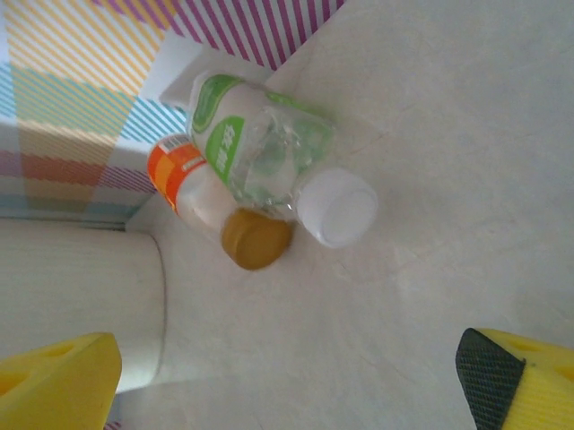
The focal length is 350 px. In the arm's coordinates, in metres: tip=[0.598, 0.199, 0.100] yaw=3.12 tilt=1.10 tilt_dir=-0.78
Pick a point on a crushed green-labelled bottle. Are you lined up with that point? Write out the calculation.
Crushed green-labelled bottle: pixel (259, 143)
Spot straight below the gripper: (454, 327)
Gap right in the picture ≈ -0.063 m
Gap up in the picture ≈ 0.087 m
Picture right, in the arm's axes = (cos(yaw), sin(yaw)) = (cos(3.12), sin(3.12)) = (-1.000, 0.022)
Picture up, in the arm's axes = (-sin(yaw), cos(yaw)) = (-0.022, -1.000)
Move = gap right × picture right + gap up × picture up = -0.063 × (-1.000, 0.022) + 0.087 × (-0.022, -1.000) = (0.061, -0.088) m
Target = tip + move = (0.598, 0.199) + (0.061, -0.088) = (0.659, 0.111) m
Length of the move = √(0.061² + (-0.088)²) = 0.107 m
Lined up (within 0.02 m)? 0.107 ≥ 0.02, so no
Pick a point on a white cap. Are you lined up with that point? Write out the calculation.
White cap: pixel (336, 207)
Spot straight below the gripper: (454, 327)
Gap right in the picture ≈ -0.021 m
Gap up in the picture ≈ 0.048 m
Picture right, in the arm's axes = (cos(yaw), sin(yaw)) = (cos(3.12), sin(3.12)) = (-1.000, 0.022)
Picture up, in the arm's axes = (-sin(yaw), cos(yaw)) = (-0.022, -1.000)
Move = gap right × picture right + gap up × picture up = -0.021 × (-1.000, 0.022) + 0.048 × (-0.022, -1.000) = (0.020, -0.048) m
Target = tip + move = (0.598, 0.199) + (0.020, -0.048) = (0.618, 0.151) m
Length of the move = √(0.020² + (-0.048)²) = 0.052 m
Lined up (within 0.02 m)? 0.052 ≥ 0.02, so no
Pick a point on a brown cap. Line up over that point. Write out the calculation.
Brown cap: pixel (256, 237)
Spot straight below the gripper: (454, 327)
Gap right in the picture ≈ -0.099 m
Gap up in the picture ≈ 0.045 m
Picture right, in the arm's axes = (cos(yaw), sin(yaw)) = (cos(3.12), sin(3.12)) = (-1.000, 0.022)
Picture up, in the arm's axes = (-sin(yaw), cos(yaw)) = (-0.022, -1.000)
Move = gap right × picture right + gap up × picture up = -0.099 × (-1.000, 0.022) + 0.045 × (-0.022, -1.000) = (0.098, -0.047) m
Target = tip + move = (0.598, 0.199) + (0.098, -0.047) = (0.696, 0.152) m
Length of the move = √(0.098² + (-0.047)²) = 0.109 m
Lined up already (within 0.02 m)? 0.109 ≥ 0.02, so no
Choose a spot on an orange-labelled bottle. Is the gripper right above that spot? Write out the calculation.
Orange-labelled bottle: pixel (185, 184)
Spot straight below the gripper: (454, 327)
Gap right in the picture ≈ -0.153 m
Gap up in the picture ≈ 0.088 m
Picture right, in the arm's axes = (cos(yaw), sin(yaw)) = (cos(3.12), sin(3.12)) = (-1.000, 0.022)
Picture up, in the arm's axes = (-sin(yaw), cos(yaw)) = (-0.022, -1.000)
Move = gap right × picture right + gap up × picture up = -0.153 × (-1.000, 0.022) + 0.088 × (-0.022, -1.000) = (0.151, -0.091) m
Target = tip + move = (0.598, 0.199) + (0.151, -0.091) = (0.749, 0.108) m
Length of the move = √(0.151² + (-0.091)²) = 0.176 m
Lined up (within 0.02 m)? 0.176 ≥ 0.02, so no
